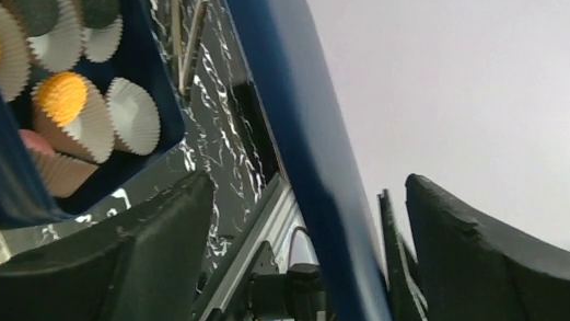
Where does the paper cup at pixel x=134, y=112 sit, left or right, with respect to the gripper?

left

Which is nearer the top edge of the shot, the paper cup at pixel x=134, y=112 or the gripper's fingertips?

the paper cup at pixel x=134, y=112

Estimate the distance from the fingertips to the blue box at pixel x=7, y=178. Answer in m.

0.24

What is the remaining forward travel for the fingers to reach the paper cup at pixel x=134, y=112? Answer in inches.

8

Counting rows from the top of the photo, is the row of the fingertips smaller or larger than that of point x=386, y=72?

larger

